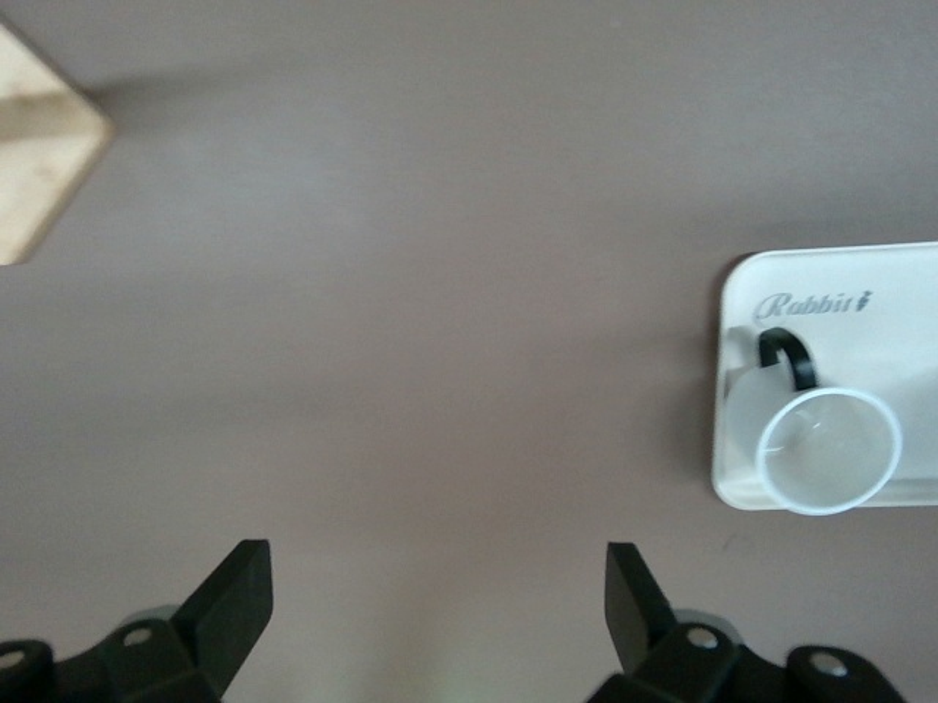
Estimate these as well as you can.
Query: What are the camera-frame x, y, z coordinates of the cup, in meters? The axes are x right, y down, z forward.
Result: 0.281, 0.071, 0.453
Query: Using the camera's axis convention (x right, y down, z forward), give the vector in meters that goes from the gripper's fingertips to the black handle.
Result: 0.225, -0.074, 0.235
